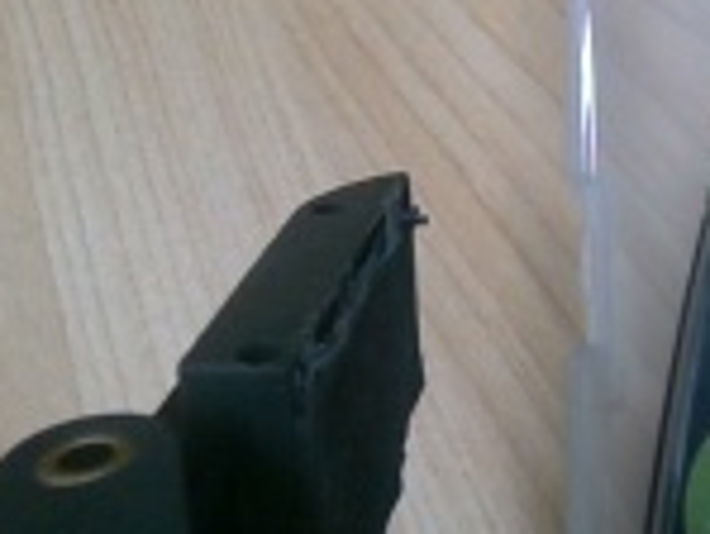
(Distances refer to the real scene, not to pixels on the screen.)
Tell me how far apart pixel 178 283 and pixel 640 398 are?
2.67 inches

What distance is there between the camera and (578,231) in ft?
0.466

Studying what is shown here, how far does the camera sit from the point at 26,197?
0.563 feet

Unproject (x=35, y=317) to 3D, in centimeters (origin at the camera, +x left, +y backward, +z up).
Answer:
(4.3, -16.3, -0.6)

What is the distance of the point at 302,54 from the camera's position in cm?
16.7

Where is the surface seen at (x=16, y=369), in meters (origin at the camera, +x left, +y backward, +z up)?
(0.045, -0.160, -0.014)

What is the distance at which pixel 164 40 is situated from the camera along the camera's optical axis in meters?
0.177

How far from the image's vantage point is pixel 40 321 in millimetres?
162

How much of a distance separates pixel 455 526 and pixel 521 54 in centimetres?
7.0

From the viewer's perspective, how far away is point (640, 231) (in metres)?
0.139

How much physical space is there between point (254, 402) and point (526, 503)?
0.069 metres

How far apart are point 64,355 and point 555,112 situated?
7.7 centimetres

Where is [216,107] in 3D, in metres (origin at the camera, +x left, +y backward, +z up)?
(0.020, -0.168, 0.025)

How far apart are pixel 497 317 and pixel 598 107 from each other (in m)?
0.035

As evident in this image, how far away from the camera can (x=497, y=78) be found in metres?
0.155

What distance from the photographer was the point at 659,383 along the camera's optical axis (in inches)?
5.15

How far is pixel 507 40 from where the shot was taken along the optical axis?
0.158 m
